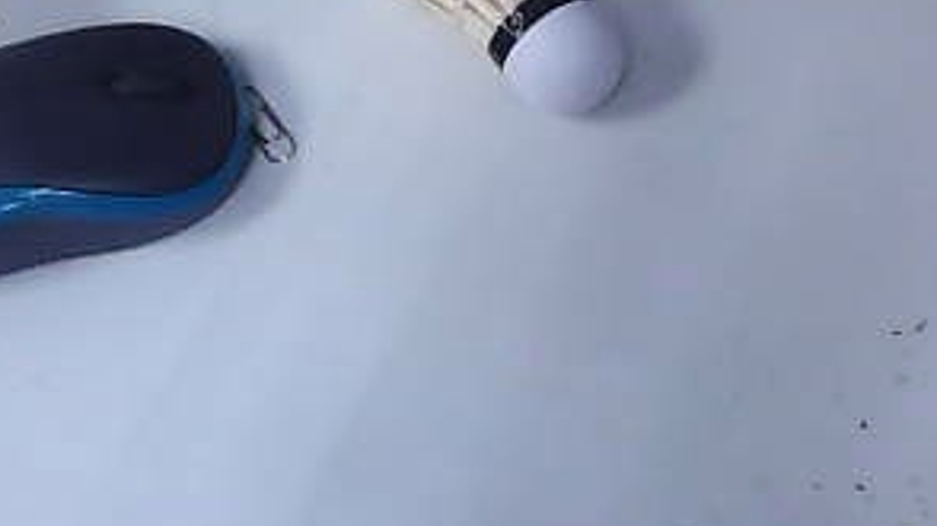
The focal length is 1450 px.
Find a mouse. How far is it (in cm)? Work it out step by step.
Pixel: (62, 145)
Opposite edges: (38, 40), (85, 252)
Apparent size = sqrt((85 - 38)**2 + (252 - 40)**2) = 217 px
Real size ~ 5.4 cm
Depth = focal length * real size / apparent size = 1450 * 5.4 / 217 = 36.1 cm
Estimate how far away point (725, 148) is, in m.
0.32
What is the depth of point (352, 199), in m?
0.34
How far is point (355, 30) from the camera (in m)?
0.37
